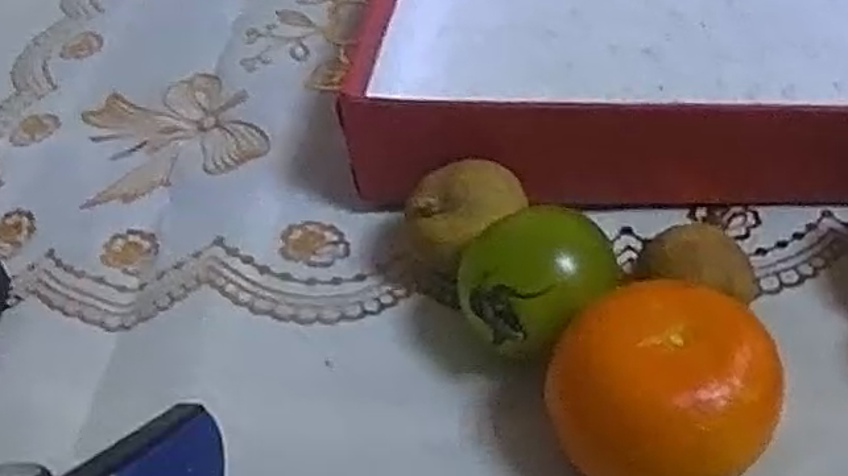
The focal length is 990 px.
Q: In the camera image, is the green tomato at 538,265 up or down from the red box at 633,21?
A: down
Q: With the camera as the reference point, is the red box at 633,21 closer or farther than the green tomato at 538,265?
A: farther
Q: Would the smaller orange at 662,390 be narrow enough to fit between fingers spread 0.82 inches apart?
A: no
Q: Relative to the smaller orange at 662,390, is the red box at 633,21 closer to or farther from the camera?
A: farther
